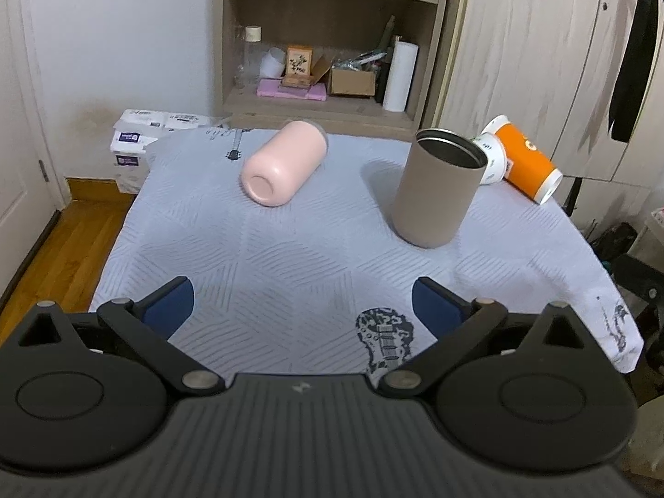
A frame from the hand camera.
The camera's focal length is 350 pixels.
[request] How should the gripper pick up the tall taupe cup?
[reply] Grip it gently around its sides.
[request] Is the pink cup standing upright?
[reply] No, it's on its side.
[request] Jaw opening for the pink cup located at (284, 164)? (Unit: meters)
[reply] It's about 0.06 metres across.
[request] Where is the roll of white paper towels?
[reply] It is standing on the wooden shelf behind the table, next to a cardboard box.
